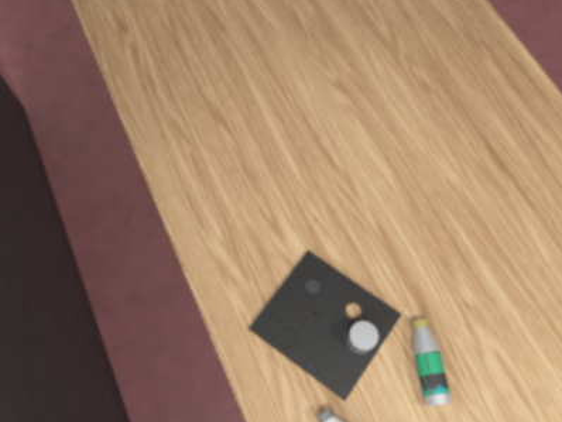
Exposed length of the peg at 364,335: 4.0 cm
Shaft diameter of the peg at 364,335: 4.9 cm
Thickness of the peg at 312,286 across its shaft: 2.8 cm
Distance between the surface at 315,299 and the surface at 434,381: 24.7 cm
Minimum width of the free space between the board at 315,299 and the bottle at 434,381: 2.2 cm
